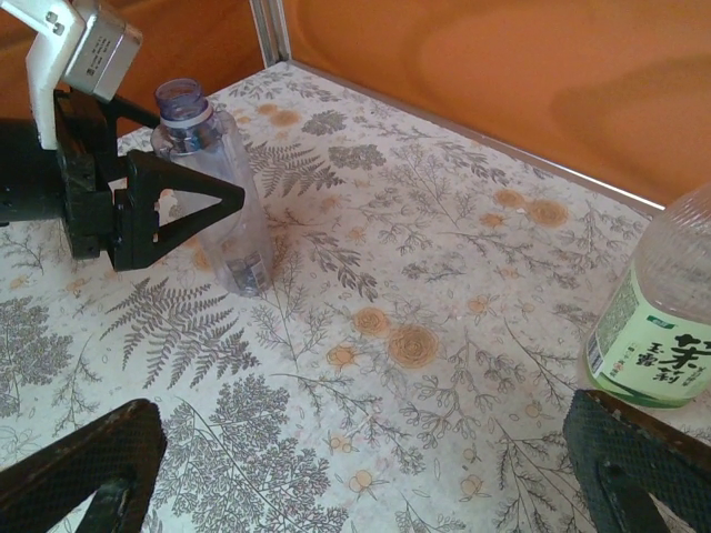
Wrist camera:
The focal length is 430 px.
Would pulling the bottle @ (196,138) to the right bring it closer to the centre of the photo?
Yes.
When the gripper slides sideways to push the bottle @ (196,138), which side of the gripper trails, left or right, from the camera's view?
Right.
